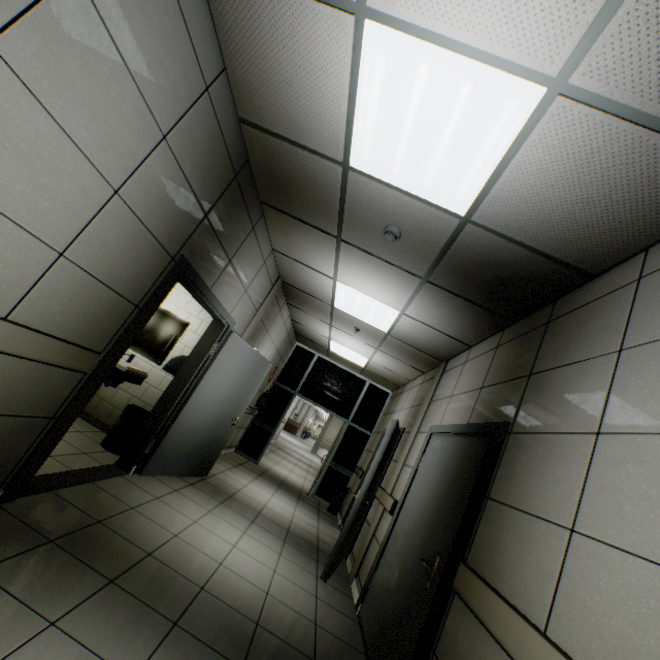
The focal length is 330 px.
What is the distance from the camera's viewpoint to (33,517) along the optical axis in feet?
7.68

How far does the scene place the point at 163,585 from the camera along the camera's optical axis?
238cm

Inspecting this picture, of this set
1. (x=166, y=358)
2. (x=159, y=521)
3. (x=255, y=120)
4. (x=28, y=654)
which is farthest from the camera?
(x=166, y=358)

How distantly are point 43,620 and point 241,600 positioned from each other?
146 cm

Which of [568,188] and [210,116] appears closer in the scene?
[568,188]

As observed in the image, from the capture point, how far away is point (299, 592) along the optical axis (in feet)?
10.9

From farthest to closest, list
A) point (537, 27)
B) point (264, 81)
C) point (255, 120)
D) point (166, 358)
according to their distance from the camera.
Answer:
point (166, 358) > point (255, 120) > point (264, 81) > point (537, 27)

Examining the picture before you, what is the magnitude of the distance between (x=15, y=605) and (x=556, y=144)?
364 cm

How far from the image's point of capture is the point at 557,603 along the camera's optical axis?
1427 millimetres

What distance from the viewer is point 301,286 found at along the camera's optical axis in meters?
5.32

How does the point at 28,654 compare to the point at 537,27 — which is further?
the point at 28,654

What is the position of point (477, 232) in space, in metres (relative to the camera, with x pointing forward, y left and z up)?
(2.51, -1.12, 0.74)

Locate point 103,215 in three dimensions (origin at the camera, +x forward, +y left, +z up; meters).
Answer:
(2.00, 1.37, 0.70)

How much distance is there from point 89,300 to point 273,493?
5550 mm

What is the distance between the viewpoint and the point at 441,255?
2.97 metres

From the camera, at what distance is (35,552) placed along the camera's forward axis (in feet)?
6.74

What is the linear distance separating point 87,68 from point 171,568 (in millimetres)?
3298

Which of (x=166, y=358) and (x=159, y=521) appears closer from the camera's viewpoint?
(x=159, y=521)

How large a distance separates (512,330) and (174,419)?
400 cm

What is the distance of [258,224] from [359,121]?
2027 mm

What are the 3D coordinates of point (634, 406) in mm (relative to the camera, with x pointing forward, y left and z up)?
(1539, -1421, -358)

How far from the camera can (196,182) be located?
2.61m

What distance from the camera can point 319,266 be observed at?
4.37 m
